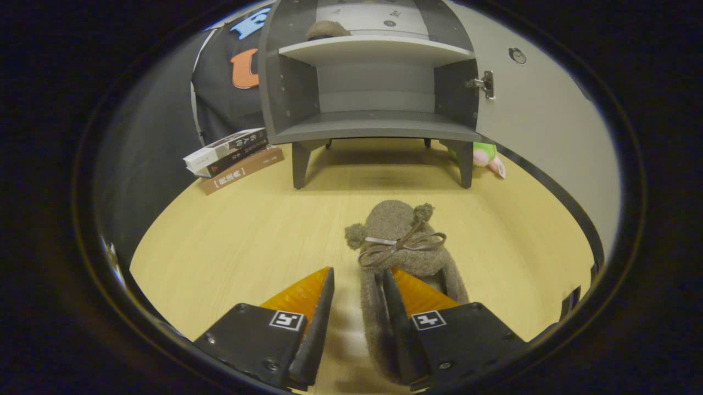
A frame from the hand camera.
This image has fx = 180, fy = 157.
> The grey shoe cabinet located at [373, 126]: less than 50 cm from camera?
yes
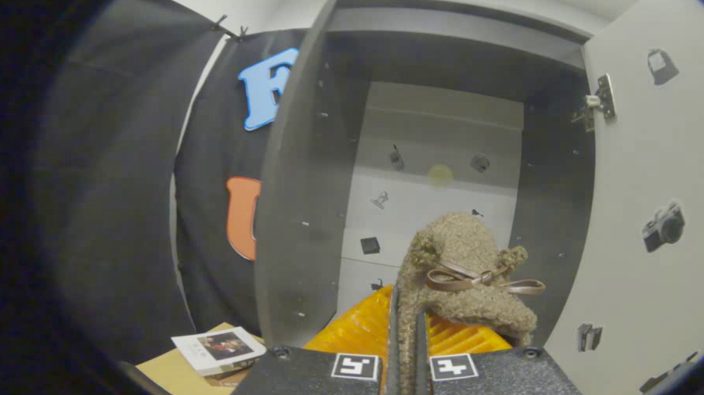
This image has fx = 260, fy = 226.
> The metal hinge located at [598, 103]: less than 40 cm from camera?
yes
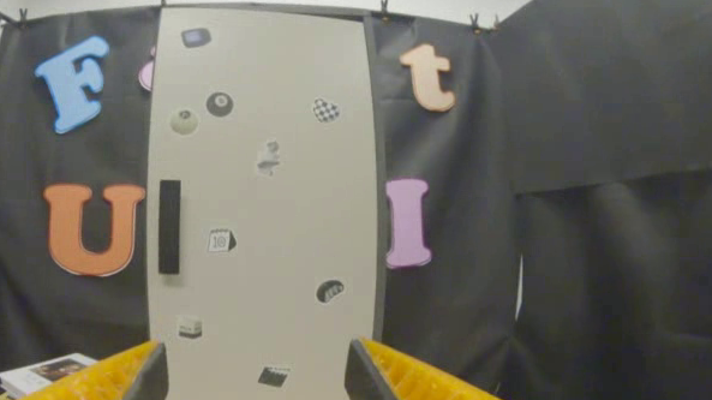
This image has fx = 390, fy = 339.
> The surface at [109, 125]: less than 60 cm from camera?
no
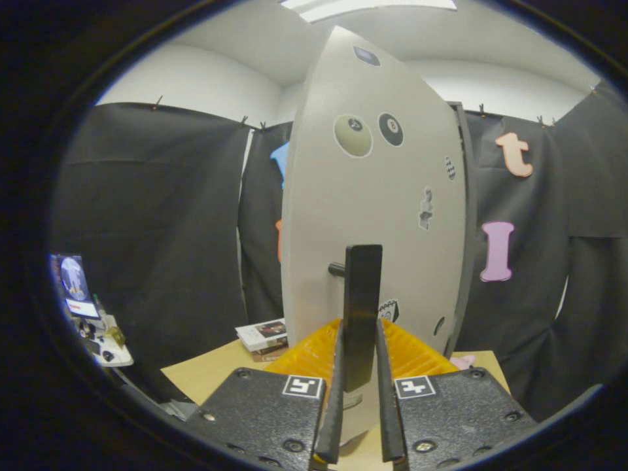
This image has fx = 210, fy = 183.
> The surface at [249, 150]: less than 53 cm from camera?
no
